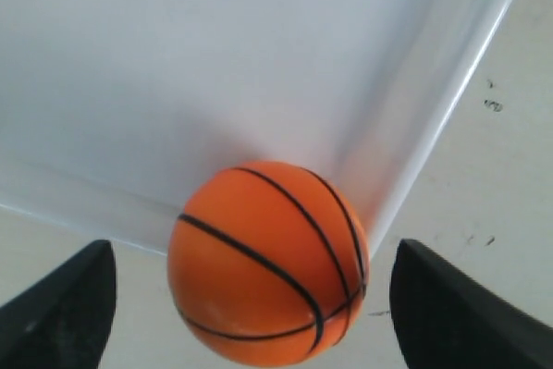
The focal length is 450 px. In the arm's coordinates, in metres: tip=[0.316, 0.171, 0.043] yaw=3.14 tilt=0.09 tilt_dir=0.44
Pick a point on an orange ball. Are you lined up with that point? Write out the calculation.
Orange ball: pixel (268, 261)
Going straight down, the gripper lands at: (255, 272)
Offset right in the image: about 0.003 m
Offset up in the image: about 0.008 m
Image right, in the arm's axes = (cos(yaw), sin(yaw)) = (cos(3.14), sin(3.14)) = (-1.000, 0.002)
Image up, in the arm's axes = (-sin(yaw), cos(yaw)) = (-0.002, -1.000)
Move = offset right * image right + offset up * image up = 0.003 * (-1.000, 0.002) + 0.008 * (-0.002, -1.000) = (-0.003, -0.008) m
Target = tip + move = (0.316, 0.171) + (-0.003, -0.008) = (0.313, 0.163) m
Distance to move = sqrt((-0.003)^2 + (-0.008)^2) = 0.009 m
Lined up (within 0.02 m)? 0.009 < 0.02, so yes
